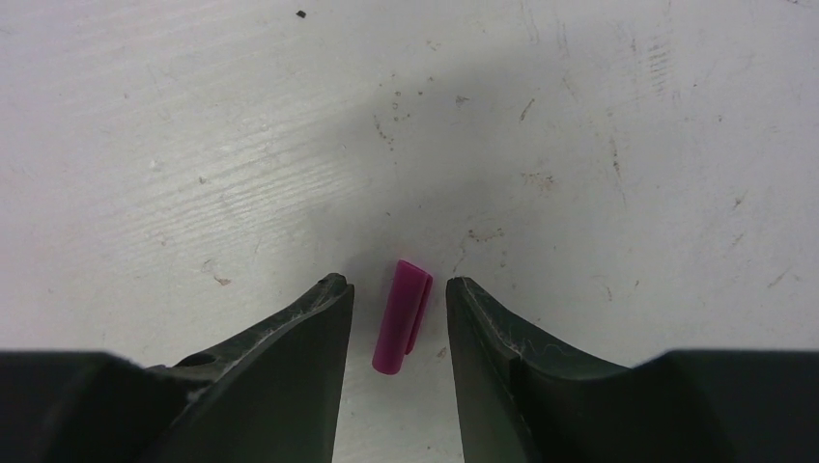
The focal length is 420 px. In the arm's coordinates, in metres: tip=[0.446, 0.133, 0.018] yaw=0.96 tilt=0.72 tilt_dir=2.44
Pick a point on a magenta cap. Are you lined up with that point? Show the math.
Magenta cap: at (413, 280)
Where the gripper would land if it went straight down: (397, 280)
Gap right in the picture ≈ 0.006 m
Gap up in the picture ≈ 0.000 m
Picture right, in the arm's axes = (cos(yaw), sin(yaw)) = (cos(0.96), sin(0.96)) = (0.574, 0.819)
Picture up, in the arm's axes = (-sin(yaw), cos(yaw)) = (-0.819, 0.574)
Move = gap right × picture right + gap up × picture up = 0.006 × (0.574, 0.819) + 0.000 × (-0.819, 0.574) = (0.003, 0.005) m
Goal = tip + move = (0.446, 0.133) + (0.003, 0.005) = (0.449, 0.138) m
Length of the move = √(0.003² + 0.005²) = 0.006 m
Lined up (within 0.02 m)? 0.006 < 0.02, so yes
